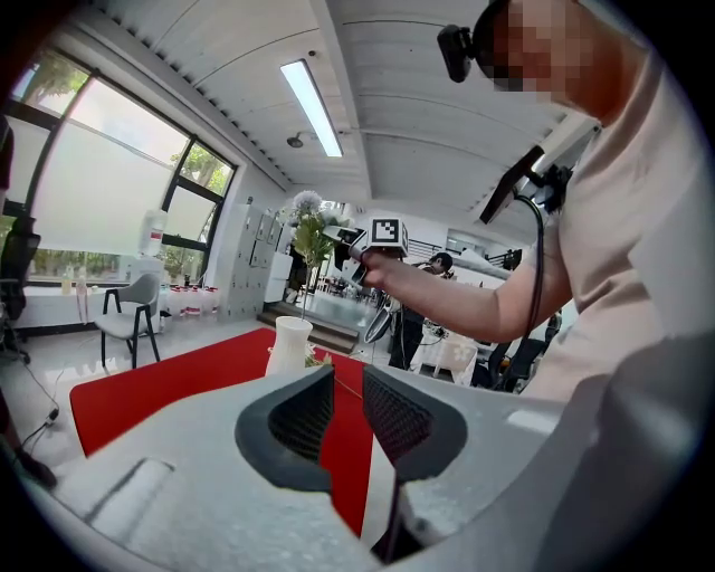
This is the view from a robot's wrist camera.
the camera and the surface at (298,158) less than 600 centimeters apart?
Yep.

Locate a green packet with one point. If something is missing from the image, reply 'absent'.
absent

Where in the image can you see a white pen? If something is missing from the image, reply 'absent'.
absent

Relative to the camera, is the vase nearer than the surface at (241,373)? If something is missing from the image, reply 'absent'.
Yep.

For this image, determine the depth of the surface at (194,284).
About 227 centimeters.

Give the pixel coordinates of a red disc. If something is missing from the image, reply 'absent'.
absent

